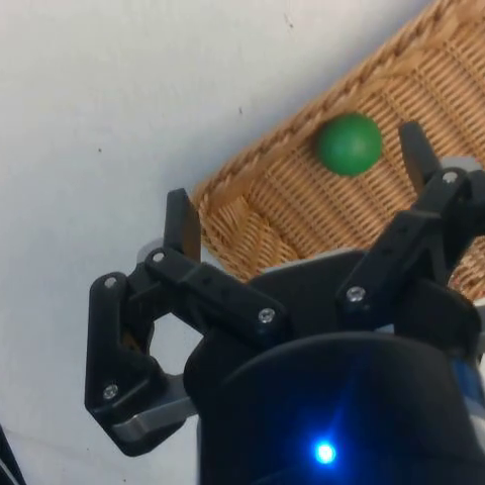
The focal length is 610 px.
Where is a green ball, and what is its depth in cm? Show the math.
Position in the image: (350, 140)
Edge pixels: (316, 144), (381, 144)
Size in pixels = 381 - 316 = 65 px
Physical size: about 4.2 cm
Depth = focal length * physical size / size in pixels = 610 * 4.2 / 65 = 39.4 cm
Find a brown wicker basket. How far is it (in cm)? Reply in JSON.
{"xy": [457, 73], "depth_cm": 41.2}
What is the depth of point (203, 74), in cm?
43.7
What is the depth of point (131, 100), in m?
0.45
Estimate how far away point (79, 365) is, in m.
0.61
